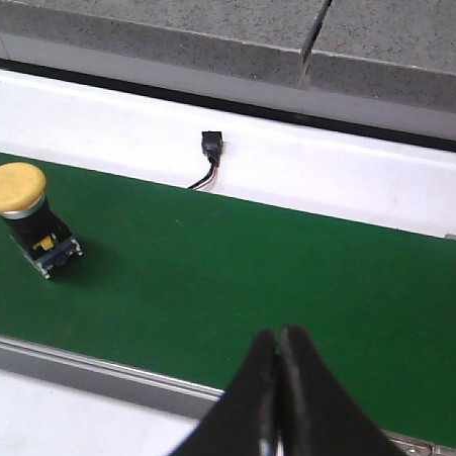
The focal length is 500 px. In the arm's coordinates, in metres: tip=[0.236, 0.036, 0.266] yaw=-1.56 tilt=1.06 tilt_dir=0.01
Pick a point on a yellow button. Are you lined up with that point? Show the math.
Yellow button: pixel (12, 186)
Spot straight below the gripper: below the image
Offset right in the image ≈ -0.153 m
Offset up in the image ≈ 0.154 m
Image right, in the arm's axes = (cos(yaw), sin(yaw)) = (cos(-1.56), sin(-1.56)) = (0.011, -1.000)
Image up, in the arm's axes = (-sin(yaw), cos(yaw)) = (1.000, 0.011)
Move = offset right × image right + offset up × image up = -0.153 × (0.011, -1.000) + 0.154 × (1.000, 0.011) = (0.152, 0.155) m
New position = tip + move = (0.236, 0.036) + (0.152, 0.155) = (0.388, 0.191) m
Distance to move = √(0.152² + 0.155²) = 0.217 m
Lined up (within 0.02 m)? 0.217 ≥ 0.02, so no
